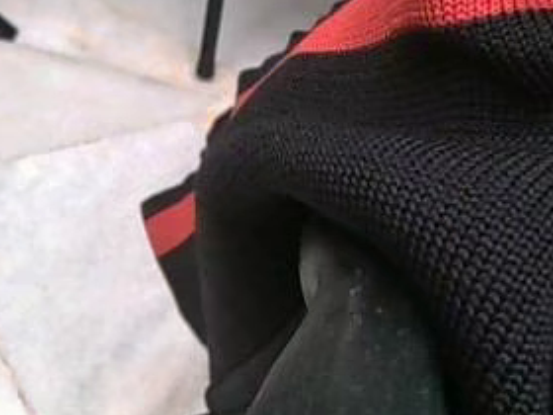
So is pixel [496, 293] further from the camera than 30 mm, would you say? yes
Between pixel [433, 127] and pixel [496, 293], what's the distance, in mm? approx. 21 mm
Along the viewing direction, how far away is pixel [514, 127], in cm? approx. 7.1 cm
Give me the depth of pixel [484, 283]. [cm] approx. 6.1 cm
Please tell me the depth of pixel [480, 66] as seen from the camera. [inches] approx. 2.9 in
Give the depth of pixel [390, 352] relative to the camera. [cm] approx. 6.1 cm
